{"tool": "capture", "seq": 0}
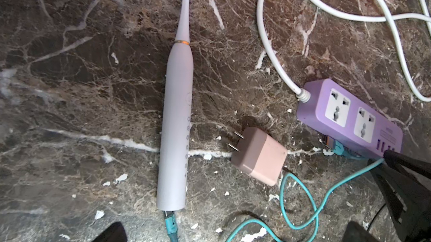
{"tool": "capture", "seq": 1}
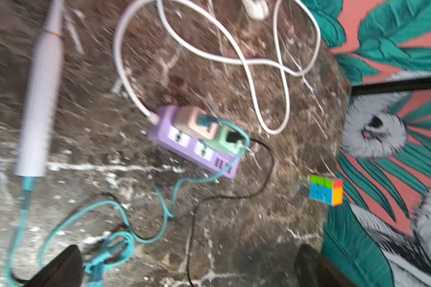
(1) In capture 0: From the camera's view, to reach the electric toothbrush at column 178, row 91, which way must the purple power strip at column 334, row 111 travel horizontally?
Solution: Left
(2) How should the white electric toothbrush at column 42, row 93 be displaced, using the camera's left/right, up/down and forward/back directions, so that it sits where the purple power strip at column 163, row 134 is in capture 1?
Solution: Right by 11.1 cm, down by 3.8 cm, forward by 6.8 cm
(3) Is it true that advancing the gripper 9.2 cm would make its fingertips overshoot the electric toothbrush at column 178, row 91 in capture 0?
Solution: No
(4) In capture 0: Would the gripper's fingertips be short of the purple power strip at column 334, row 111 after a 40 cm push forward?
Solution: No
